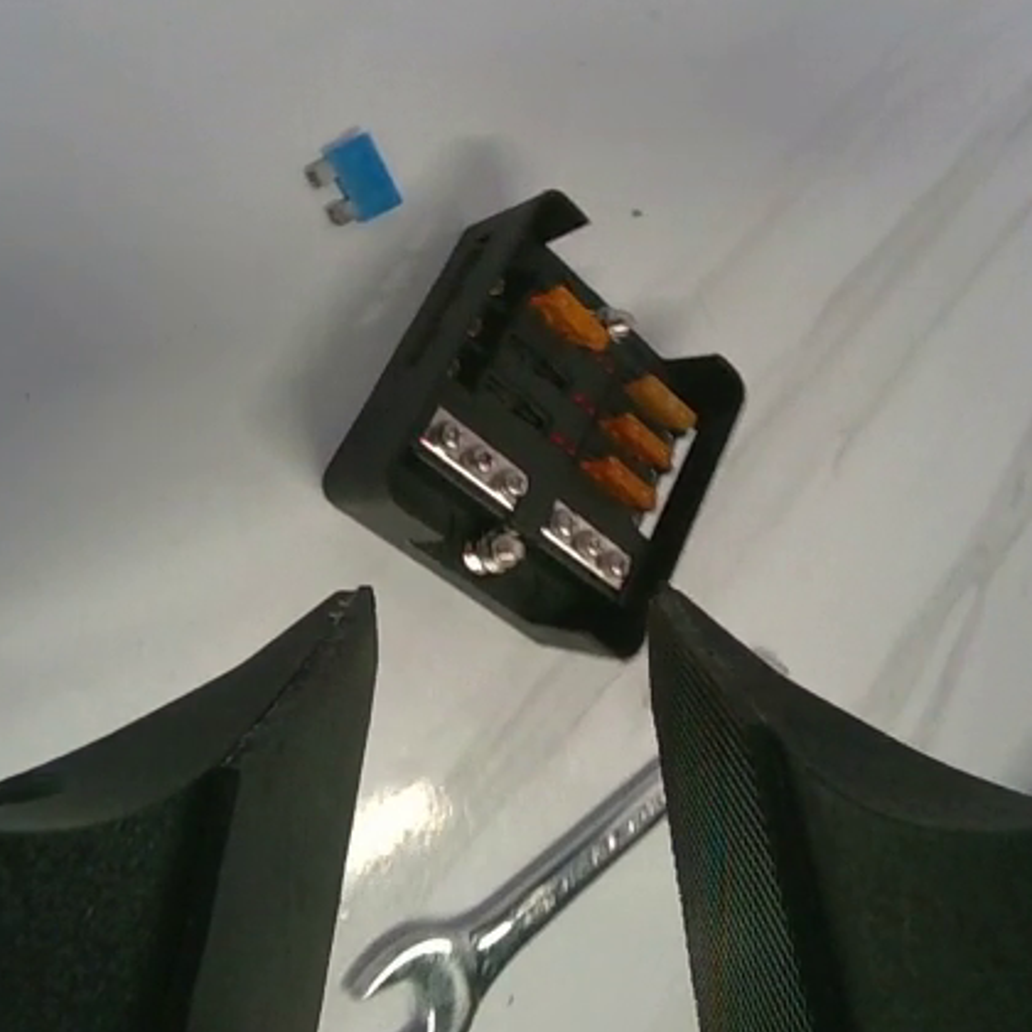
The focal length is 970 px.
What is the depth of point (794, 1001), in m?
0.07
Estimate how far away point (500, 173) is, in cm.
25.8
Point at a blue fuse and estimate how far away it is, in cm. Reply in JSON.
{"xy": [350, 163], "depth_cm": 22.9}
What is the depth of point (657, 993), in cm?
28.6
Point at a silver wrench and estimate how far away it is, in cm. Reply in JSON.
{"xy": [453, 959], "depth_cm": 24.0}
